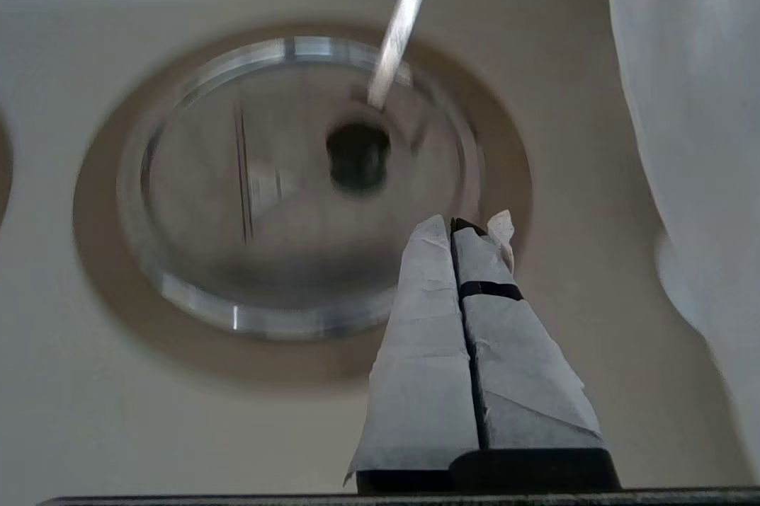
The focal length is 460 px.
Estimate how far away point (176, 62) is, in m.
0.36
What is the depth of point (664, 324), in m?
0.28
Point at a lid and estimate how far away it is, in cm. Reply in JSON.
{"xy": [276, 209], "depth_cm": 30.6}
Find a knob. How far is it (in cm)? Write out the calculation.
Position in the image: (358, 156)
Edges: (353, 195), (360, 121)
Apparent span = sqrt((360 - 353)^2 + (195 - 121)^2) = 74 px
Real span ≈ 4.9 cm
Depth = focal length * real span / apparent span = 460 * 4.9 / 74 = 30.5 cm
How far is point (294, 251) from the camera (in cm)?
29.3
